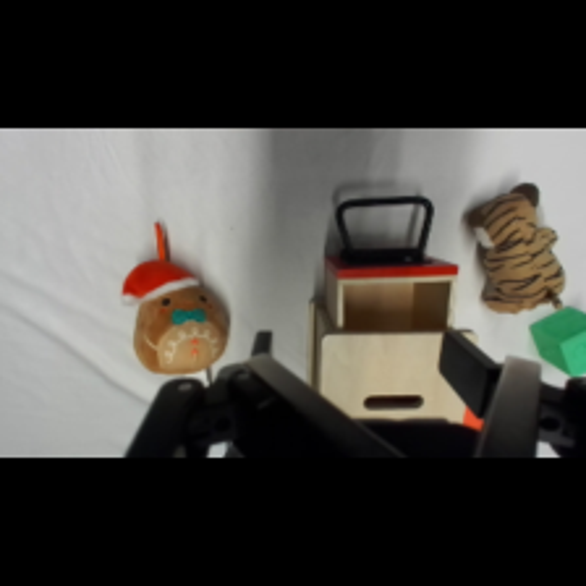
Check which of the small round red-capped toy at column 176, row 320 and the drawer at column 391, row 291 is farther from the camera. The drawer, it's more distant.
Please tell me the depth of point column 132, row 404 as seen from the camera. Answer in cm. Approximately 44.6 centimetres.
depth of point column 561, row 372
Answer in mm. 465 millimetres from the camera.
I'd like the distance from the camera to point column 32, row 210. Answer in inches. Point column 32, row 210 sits about 14.2 inches away.
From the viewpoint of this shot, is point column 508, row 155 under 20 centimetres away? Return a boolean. false
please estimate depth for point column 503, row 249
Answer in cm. It's roughly 35.2 centimetres from the lens.
